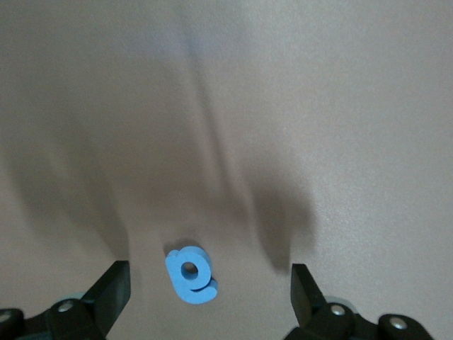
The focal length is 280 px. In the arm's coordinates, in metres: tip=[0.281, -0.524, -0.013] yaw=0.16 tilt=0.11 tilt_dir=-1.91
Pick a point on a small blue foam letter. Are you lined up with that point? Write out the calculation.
Small blue foam letter: at (197, 288)
Going straight down, the gripper lands at: (211, 276)
Gap right in the picture ≈ -0.007 m
Gap up in the picture ≈ -0.001 m
Picture right, in the arm's axes = (cos(yaw), sin(yaw)) = (cos(0.16), sin(0.16)) = (0.987, 0.159)
Picture up, in the arm's axes = (-sin(yaw), cos(yaw)) = (-0.159, 0.987)
Move = gap right × picture right + gap up × picture up = -0.007 × (0.987, 0.159) + (-0.001) × (-0.159, 0.987) = (-0.007, -0.002) m
Goal = tip + move = (0.281, -0.524) + (-0.007, -0.002) = (0.274, -0.526) m
Length of the move = √((-0.007)² + (-0.002)²) = 0.007 m
Lined up (within 0.02 m)? 0.007 < 0.02, so yes
